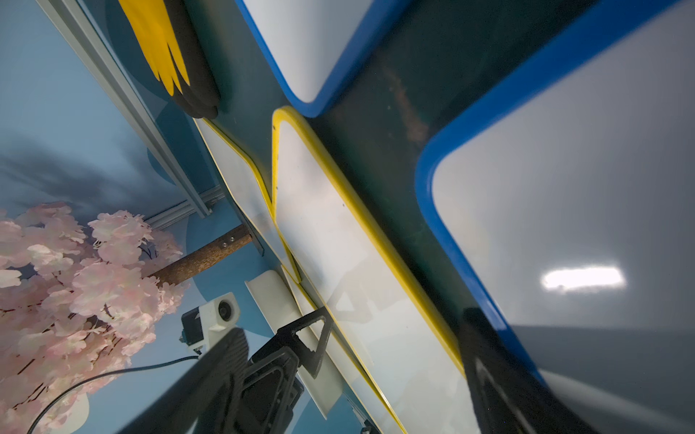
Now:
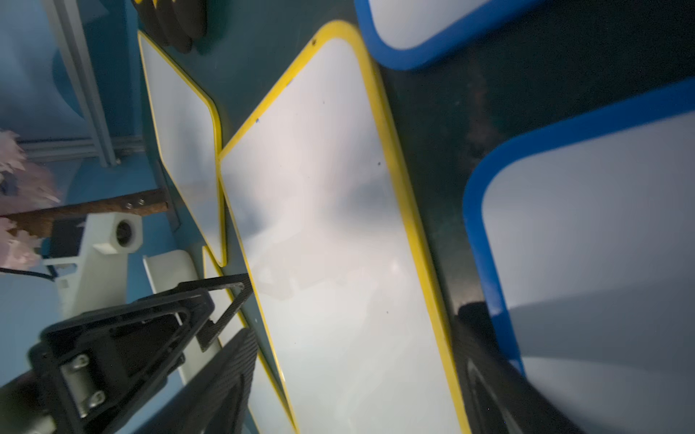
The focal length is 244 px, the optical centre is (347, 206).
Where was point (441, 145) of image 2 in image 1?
[391, 150]
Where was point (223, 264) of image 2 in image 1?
[298, 281]
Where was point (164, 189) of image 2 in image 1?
[245, 224]
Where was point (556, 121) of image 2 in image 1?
[471, 103]
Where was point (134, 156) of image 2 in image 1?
[219, 203]
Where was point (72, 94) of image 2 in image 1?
[166, 172]
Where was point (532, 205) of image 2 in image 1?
[480, 193]
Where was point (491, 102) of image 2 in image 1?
[412, 100]
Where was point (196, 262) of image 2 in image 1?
[282, 277]
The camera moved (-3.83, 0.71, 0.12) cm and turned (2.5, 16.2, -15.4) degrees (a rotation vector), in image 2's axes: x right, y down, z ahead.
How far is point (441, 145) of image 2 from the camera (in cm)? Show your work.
In image 1: (391, 150)
Lens distortion: small
Corrected for the turn = (391, 150) rotated by (-2.5, -16.2, 15.4) degrees = (334, 166)
Disparity in x = 334 - 441 = -107 px
Pixels from centre = 334 - 347 = -13 px
Depth = (focal length · move right - pixels from centre · move ahead) / disparity = (244 · (-3.83) - (-13) · 0.12) / (-107) = (-934.52 - (-1.56)) / (-107) = -932.96 / (-107) = 8.7 cm
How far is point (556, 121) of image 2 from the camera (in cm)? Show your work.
In image 1: (471, 103)
Lens distortion: small, but non-square pixels can throw off triangulation
Estimated depth ≈ 6.4 cm
